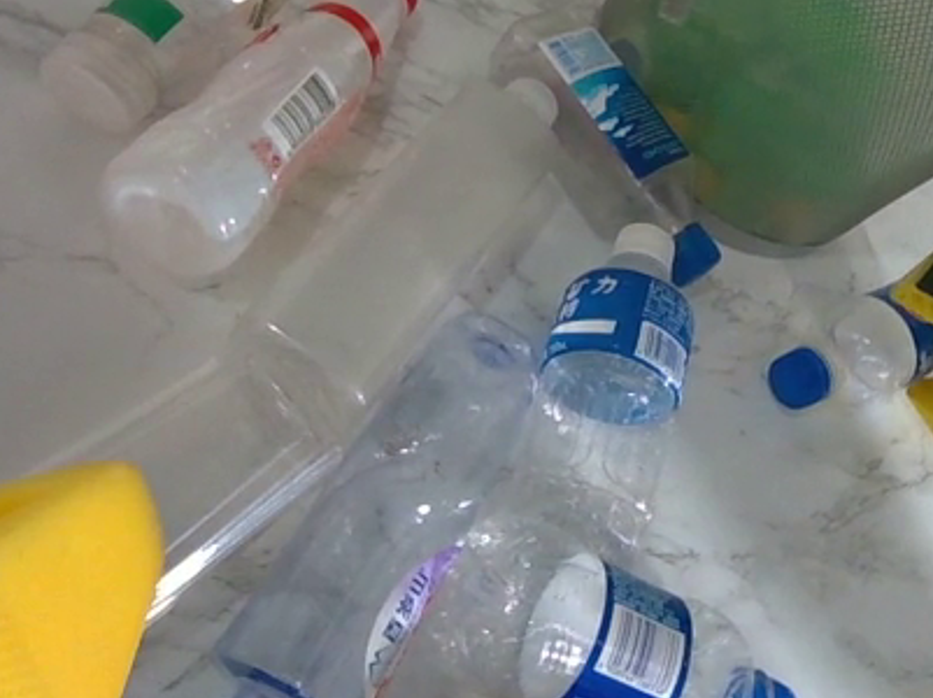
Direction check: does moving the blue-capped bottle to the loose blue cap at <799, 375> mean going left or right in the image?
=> right
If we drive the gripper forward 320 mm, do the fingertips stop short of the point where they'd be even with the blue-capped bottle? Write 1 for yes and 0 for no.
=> 0
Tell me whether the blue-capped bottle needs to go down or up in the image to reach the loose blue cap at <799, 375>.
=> up
